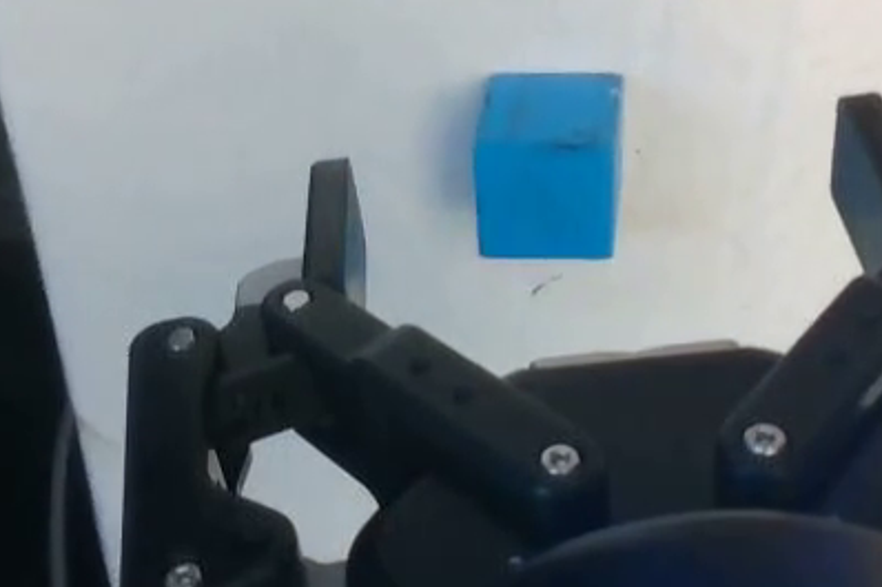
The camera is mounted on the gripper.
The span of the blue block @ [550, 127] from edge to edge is 4.9 centimetres.
